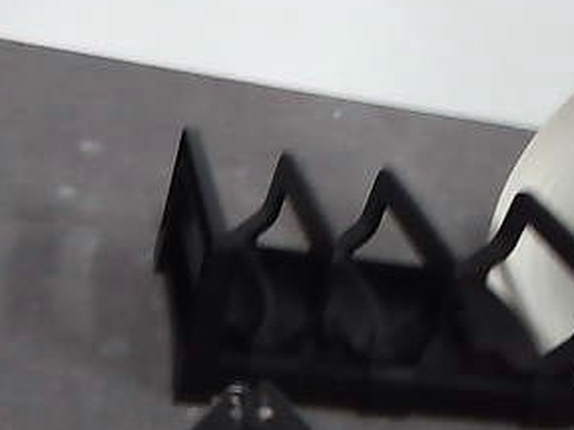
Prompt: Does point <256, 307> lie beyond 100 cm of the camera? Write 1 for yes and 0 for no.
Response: 0

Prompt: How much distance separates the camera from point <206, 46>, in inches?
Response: 30.9 in

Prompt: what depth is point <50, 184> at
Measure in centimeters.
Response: 52.5 cm

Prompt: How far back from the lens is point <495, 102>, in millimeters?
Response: 887 mm

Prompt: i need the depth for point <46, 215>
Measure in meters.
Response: 0.490 m

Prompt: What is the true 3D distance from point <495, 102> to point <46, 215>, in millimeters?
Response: 530 mm

